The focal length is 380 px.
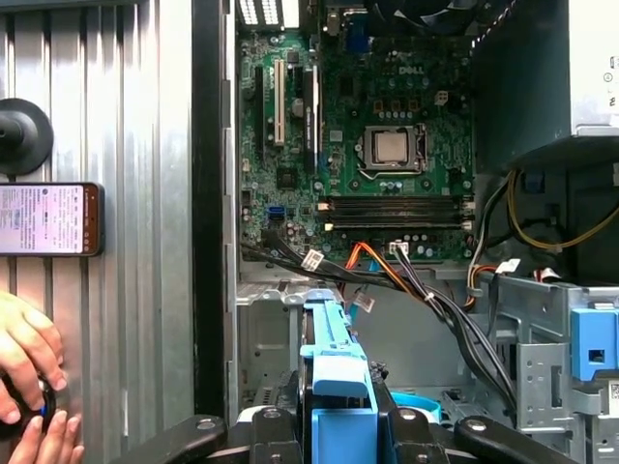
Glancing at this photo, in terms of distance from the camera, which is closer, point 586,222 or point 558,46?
point 558,46

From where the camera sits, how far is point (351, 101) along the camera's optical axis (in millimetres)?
402

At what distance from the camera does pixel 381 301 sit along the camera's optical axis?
1.377ft

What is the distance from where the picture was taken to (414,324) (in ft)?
1.378

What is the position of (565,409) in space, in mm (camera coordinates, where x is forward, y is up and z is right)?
(257, -118, 174)

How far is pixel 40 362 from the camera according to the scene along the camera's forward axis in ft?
1.259

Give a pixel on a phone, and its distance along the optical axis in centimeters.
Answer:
(48, 219), 40.2 centimeters

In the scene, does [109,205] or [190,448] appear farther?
[109,205]

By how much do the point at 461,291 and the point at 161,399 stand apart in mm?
348

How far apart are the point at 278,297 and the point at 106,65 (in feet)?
1.129

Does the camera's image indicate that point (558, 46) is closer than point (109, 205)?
Yes

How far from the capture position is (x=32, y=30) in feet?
1.369

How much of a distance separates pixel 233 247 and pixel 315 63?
7.79 inches

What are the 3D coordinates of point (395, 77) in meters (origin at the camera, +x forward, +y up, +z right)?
(0.402, 0.167, 0.090)

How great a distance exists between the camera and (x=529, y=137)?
1.025ft

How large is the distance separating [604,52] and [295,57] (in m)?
0.265

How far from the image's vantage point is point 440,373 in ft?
1.379

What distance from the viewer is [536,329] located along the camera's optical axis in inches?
11.49
